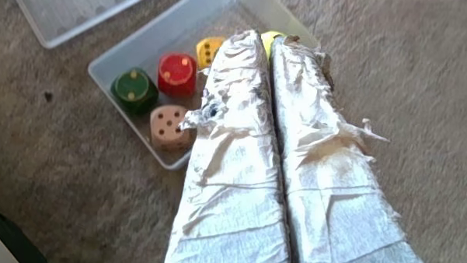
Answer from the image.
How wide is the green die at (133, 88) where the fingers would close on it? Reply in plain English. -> Edge to edge, the green die at (133, 88) spans 5.2 cm.
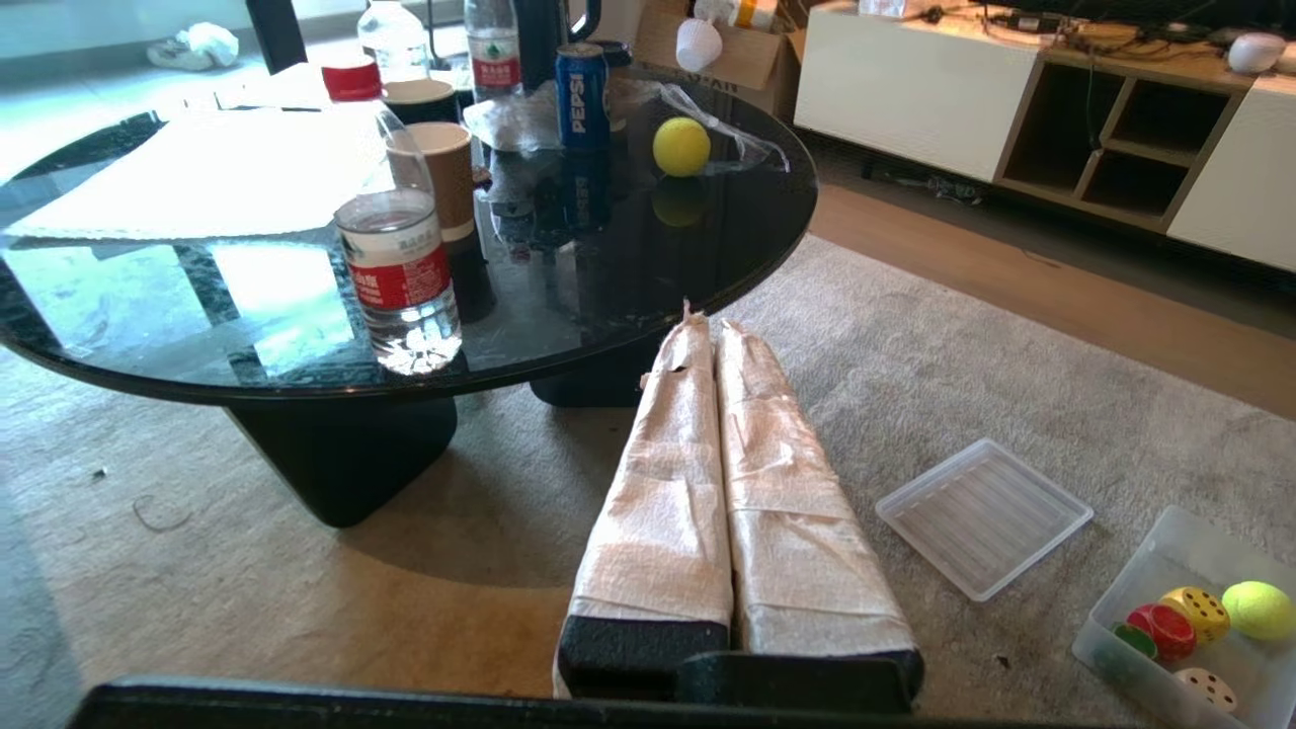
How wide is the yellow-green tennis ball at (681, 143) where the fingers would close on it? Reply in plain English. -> Edge to edge, the yellow-green tennis ball at (681, 143) spans 6.5 cm.
